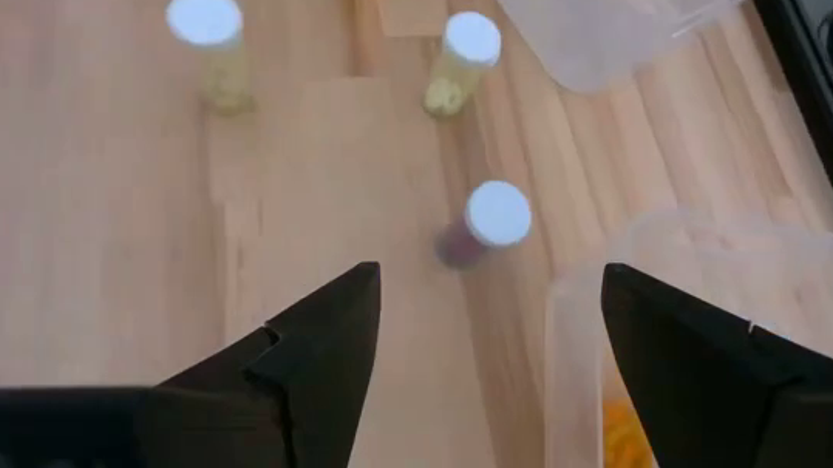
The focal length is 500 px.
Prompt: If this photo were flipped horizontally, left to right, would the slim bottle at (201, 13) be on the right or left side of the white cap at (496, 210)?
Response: right

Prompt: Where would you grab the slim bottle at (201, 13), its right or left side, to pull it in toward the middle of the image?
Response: right

